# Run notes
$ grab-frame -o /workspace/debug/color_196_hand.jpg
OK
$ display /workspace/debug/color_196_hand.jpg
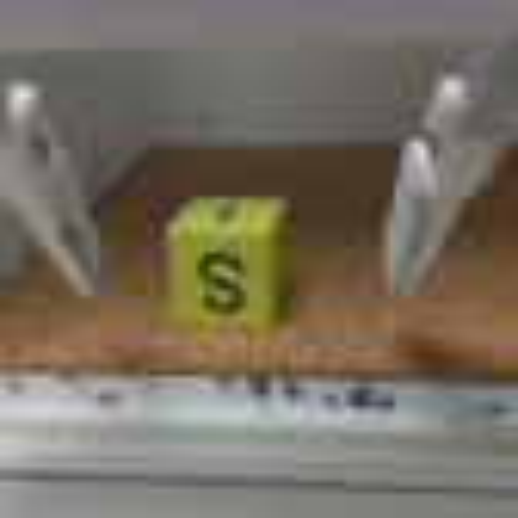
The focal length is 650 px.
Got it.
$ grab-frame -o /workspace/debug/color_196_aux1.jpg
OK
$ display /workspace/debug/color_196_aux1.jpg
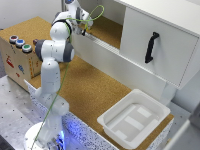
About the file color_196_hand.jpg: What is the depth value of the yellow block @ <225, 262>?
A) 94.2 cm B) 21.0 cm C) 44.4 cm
B
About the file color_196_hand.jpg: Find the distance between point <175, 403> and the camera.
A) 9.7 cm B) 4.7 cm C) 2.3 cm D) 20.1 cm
D
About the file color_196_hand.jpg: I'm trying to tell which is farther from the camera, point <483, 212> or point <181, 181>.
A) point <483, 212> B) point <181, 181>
B
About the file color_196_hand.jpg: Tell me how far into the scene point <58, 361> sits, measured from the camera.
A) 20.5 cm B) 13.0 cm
A
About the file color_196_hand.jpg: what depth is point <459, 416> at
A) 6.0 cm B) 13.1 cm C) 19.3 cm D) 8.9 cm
C
